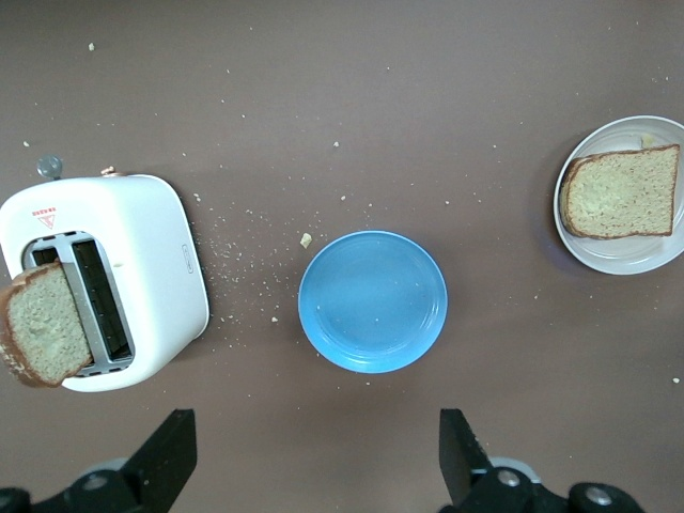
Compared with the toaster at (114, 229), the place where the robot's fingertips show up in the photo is lower.
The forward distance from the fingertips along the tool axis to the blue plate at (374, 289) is 39.9 cm.
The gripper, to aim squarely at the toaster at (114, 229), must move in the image up.
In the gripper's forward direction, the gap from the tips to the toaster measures 24.3 cm.
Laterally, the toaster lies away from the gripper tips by 21.5 cm left.
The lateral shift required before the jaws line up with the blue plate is 4.9 cm right.
